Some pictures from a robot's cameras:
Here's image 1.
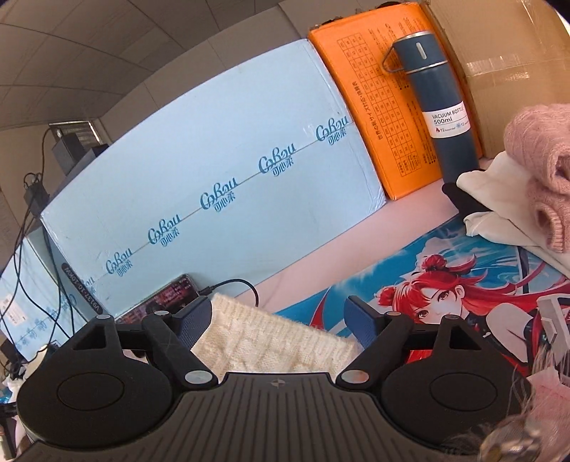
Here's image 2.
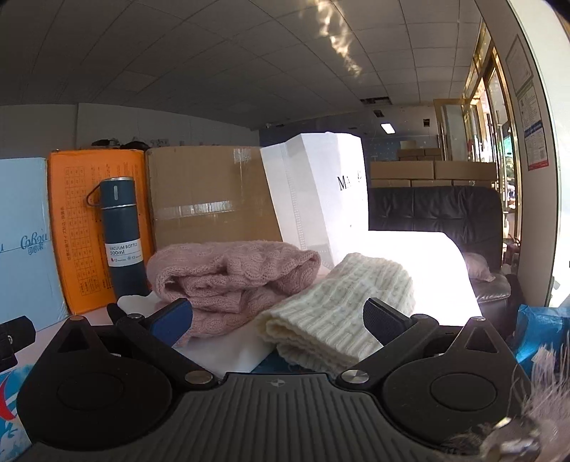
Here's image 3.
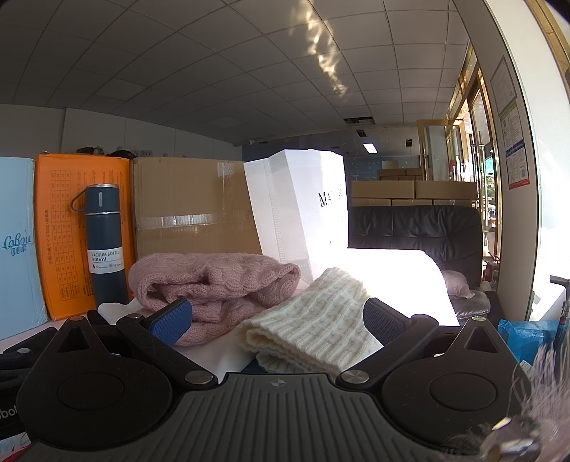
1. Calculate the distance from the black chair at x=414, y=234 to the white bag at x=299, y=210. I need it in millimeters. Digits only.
1411
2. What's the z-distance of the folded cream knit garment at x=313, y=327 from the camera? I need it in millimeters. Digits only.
244
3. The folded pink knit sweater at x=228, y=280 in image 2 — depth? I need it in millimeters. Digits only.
274
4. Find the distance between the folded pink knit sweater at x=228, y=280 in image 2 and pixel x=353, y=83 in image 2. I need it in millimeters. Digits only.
4324
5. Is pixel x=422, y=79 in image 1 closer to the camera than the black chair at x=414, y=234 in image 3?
yep
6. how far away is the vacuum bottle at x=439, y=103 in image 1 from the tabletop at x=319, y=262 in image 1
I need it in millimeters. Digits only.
275
